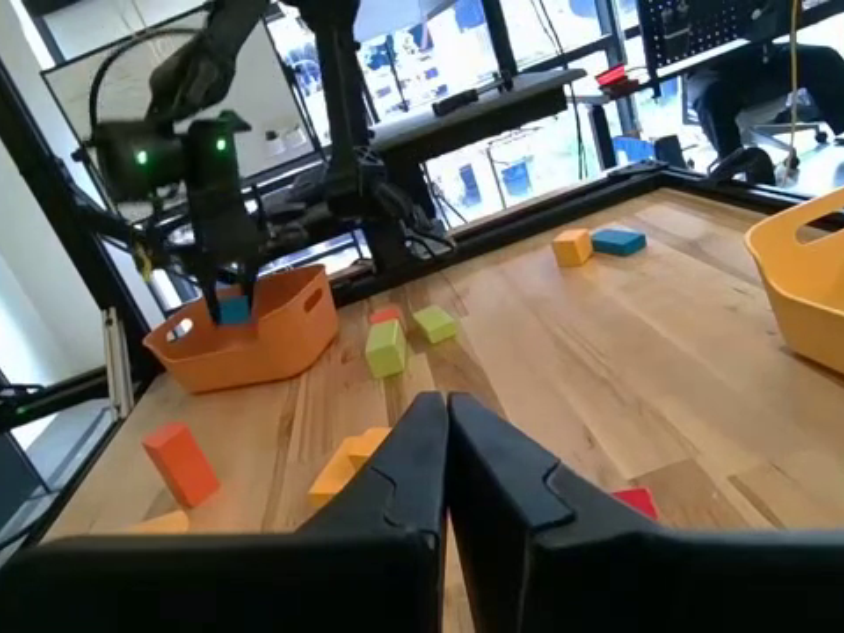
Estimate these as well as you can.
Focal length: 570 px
Question: Can you tell me if the orange bin seen at (222, 357) is right or left of the small blue cube seen at (614, 243) in this shot?
Answer: left

Question: If the robot picked up the orange block seen at (180, 459), which horizontal direction would it need to carry it to reach the small blue cube seen at (614, 243)?
Answer: right

Question: In this photo, would you say the orange block seen at (180, 459) is down or up from the orange bin seen at (222, 357)?
Answer: down

Question: Starting at the small blue cube seen at (614, 243) in the picture, would you move down or up to reach the orange bin seen at (222, 357)?
Answer: down

